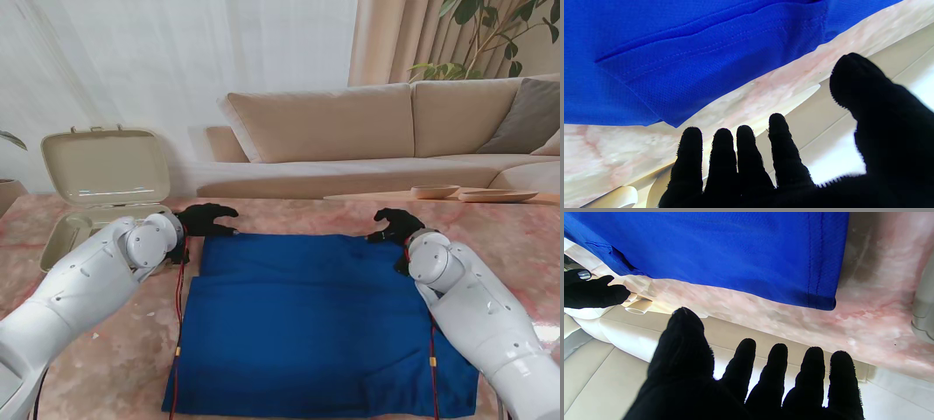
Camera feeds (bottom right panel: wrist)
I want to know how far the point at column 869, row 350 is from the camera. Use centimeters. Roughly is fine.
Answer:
20
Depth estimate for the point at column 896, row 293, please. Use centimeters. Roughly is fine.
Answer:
12
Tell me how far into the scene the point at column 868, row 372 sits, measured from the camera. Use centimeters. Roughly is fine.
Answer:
24
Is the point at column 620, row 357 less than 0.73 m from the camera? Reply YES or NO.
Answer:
YES
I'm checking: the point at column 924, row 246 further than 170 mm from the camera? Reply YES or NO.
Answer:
NO
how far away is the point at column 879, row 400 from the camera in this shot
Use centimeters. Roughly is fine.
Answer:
23
